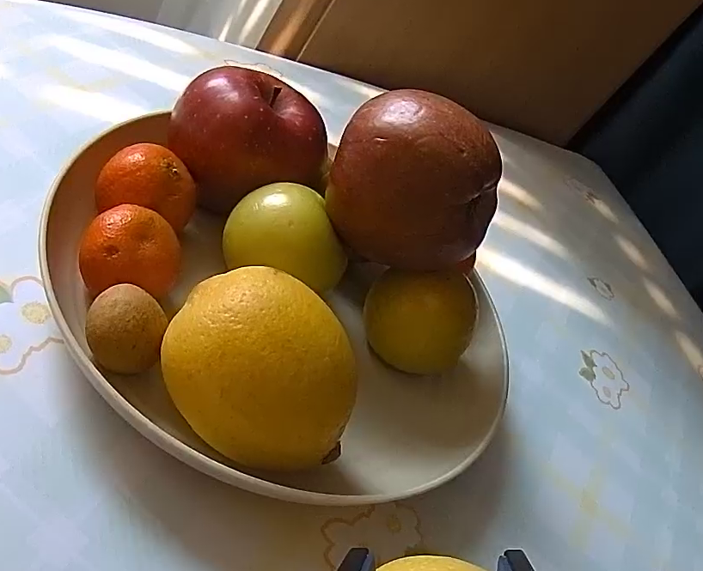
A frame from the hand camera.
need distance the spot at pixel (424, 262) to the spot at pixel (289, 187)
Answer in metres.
0.057m.
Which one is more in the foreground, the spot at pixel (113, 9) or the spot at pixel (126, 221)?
The spot at pixel (126, 221).
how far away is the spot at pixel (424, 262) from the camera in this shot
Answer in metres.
0.235m.
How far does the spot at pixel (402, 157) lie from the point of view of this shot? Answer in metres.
0.211m.
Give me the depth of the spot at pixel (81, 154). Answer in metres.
0.227m.
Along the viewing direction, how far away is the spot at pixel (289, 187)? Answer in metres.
0.234m.
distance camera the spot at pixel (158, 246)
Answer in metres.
0.210m.
